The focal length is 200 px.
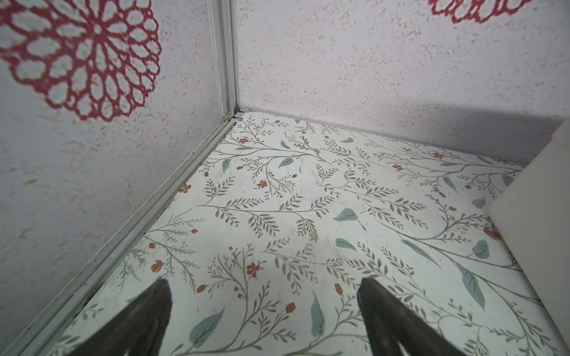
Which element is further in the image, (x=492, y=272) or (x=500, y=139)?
(x=500, y=139)

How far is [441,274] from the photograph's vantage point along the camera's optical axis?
20.5cm

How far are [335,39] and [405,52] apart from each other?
0.389 feet

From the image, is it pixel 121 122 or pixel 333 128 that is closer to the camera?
pixel 121 122

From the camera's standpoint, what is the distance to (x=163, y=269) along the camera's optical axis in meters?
0.203

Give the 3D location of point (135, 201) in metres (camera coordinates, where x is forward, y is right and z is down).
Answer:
(0.295, -0.195, 0.035)

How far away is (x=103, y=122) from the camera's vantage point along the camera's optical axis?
0.230 meters

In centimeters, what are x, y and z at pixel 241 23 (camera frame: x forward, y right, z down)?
(39.2, -5.2, -28.0)

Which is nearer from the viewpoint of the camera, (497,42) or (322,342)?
(322,342)

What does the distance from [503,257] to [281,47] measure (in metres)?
0.433

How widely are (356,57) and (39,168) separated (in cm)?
45.9

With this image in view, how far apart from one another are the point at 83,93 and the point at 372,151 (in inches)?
15.79

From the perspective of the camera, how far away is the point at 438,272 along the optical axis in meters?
0.206

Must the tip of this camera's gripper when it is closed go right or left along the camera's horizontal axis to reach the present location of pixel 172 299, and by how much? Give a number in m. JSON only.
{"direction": "left", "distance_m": 0.087}

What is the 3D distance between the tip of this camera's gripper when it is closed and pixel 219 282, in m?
0.121

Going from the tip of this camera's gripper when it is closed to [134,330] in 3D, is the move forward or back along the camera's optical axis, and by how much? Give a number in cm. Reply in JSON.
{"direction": "back", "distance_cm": 2.4}

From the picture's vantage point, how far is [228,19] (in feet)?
1.252

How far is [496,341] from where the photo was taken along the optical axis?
16.8cm

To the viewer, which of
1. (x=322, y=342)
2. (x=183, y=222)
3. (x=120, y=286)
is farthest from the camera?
(x=183, y=222)

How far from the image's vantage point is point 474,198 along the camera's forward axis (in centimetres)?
27.9

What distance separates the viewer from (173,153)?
35.2cm

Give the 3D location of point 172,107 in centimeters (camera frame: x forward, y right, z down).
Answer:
(32.7, -15.6, -10.5)

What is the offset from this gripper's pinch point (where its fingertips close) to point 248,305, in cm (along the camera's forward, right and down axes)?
(8.8, -1.7, 5.9)

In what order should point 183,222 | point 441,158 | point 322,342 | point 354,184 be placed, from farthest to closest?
point 441,158
point 354,184
point 183,222
point 322,342

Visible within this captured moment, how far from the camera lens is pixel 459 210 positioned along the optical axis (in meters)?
0.264

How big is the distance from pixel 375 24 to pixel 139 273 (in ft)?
1.527

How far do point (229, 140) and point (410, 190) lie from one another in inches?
11.68
